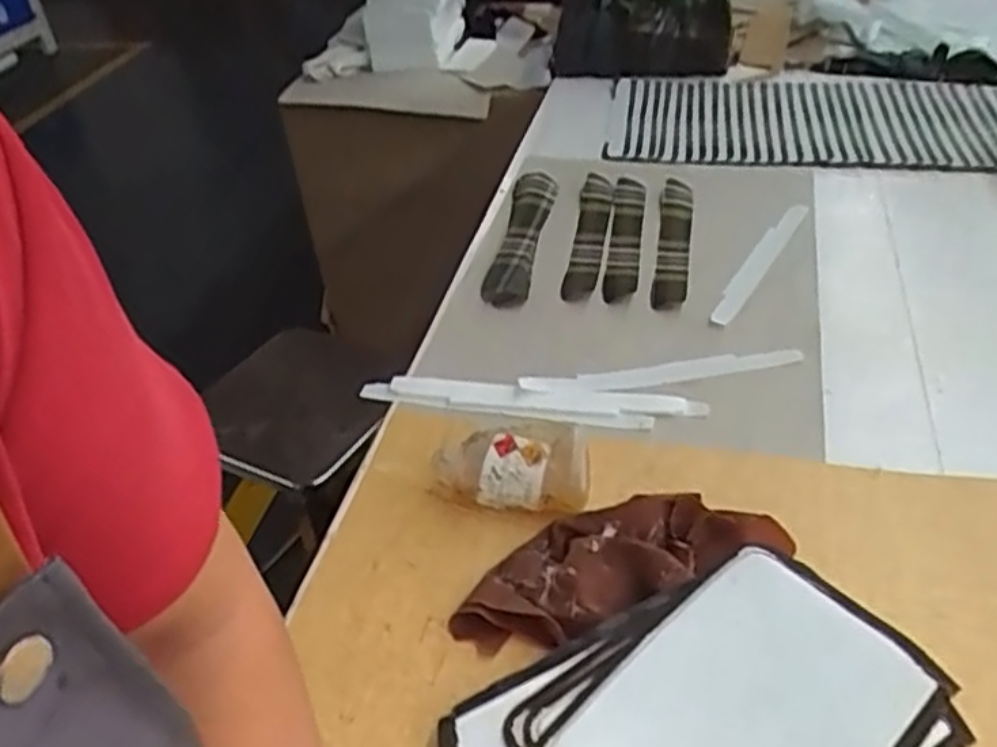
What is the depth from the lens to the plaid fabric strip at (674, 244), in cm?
99.1
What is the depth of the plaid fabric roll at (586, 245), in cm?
99.5
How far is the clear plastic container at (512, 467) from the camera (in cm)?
67.4
